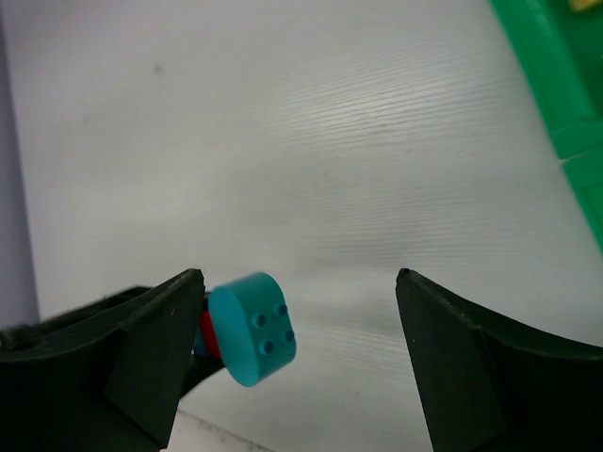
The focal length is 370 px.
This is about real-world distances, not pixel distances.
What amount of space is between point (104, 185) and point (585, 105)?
0.565m

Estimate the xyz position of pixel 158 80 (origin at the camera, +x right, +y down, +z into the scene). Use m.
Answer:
(-0.169, -0.175, 0.448)

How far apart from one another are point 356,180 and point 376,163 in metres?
0.022

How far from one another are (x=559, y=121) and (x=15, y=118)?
929 mm

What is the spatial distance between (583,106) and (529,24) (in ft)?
0.171

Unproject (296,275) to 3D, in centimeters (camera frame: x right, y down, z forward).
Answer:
(-0.2, 4.8, 35.2)

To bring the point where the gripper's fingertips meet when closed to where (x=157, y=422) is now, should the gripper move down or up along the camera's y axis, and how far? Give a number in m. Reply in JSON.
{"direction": "down", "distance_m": 0.035}

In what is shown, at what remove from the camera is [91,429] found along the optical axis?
0.073 meters

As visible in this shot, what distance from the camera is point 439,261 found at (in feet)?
0.896

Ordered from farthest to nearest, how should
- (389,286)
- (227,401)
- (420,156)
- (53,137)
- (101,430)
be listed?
(53,137) → (227,401) → (389,286) → (420,156) → (101,430)

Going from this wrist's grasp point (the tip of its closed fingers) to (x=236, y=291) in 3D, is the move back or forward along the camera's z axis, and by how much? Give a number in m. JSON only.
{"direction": "forward", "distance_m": 0.066}

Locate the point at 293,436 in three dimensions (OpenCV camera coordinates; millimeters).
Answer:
(-5, 215, 373)

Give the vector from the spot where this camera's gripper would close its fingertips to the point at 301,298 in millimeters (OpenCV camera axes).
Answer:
(3, 49, 202)

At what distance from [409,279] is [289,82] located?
258 millimetres

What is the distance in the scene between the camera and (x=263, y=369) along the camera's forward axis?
210 millimetres

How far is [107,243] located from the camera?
55.6cm

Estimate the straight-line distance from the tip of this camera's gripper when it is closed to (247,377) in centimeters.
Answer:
10.2

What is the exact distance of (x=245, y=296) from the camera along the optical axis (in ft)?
0.702

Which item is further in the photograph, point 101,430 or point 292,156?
point 292,156

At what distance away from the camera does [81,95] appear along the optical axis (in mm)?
564

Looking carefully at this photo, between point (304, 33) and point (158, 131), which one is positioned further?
point (158, 131)

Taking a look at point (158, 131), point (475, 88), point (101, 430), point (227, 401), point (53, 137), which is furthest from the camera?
point (53, 137)

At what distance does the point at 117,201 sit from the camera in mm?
530

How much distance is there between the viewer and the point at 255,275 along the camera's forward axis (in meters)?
0.233

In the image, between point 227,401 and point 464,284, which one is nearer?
point 464,284

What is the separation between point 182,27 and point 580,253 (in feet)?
1.414

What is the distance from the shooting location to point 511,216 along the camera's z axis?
0.796 feet
